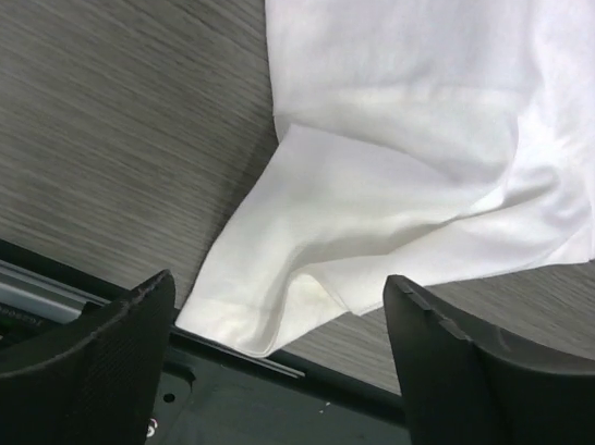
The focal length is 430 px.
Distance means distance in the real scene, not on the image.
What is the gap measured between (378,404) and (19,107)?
256mm

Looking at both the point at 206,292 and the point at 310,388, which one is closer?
the point at 206,292

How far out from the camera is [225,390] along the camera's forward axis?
0.802ft

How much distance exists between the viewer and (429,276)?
0.244m

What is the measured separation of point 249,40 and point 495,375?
0.166 meters

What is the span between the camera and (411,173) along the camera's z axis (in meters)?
0.223

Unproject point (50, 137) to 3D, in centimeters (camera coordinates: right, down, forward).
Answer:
(-10.8, -3.7, 18.5)

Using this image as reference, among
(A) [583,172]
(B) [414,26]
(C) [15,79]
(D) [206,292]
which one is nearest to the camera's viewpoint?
(C) [15,79]

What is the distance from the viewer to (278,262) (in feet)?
0.739

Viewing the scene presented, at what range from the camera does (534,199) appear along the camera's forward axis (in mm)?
244

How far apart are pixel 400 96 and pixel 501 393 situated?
6.54 inches

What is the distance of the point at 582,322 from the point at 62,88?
330 mm

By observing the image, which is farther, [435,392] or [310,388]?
[310,388]

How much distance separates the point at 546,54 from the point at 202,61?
170 millimetres

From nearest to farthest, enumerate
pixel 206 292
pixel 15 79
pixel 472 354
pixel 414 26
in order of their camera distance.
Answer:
pixel 472 354 < pixel 15 79 < pixel 414 26 < pixel 206 292

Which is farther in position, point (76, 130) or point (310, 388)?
point (310, 388)

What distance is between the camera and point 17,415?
2.37 inches

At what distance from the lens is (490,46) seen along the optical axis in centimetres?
21.0

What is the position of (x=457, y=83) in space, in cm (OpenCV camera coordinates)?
(7.9, -6.9, 21.3)

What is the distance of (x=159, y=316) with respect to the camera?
0.425ft

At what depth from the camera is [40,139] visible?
184 mm

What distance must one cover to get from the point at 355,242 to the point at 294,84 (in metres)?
0.087

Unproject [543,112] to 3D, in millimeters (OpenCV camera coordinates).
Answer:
(129, -58, 227)
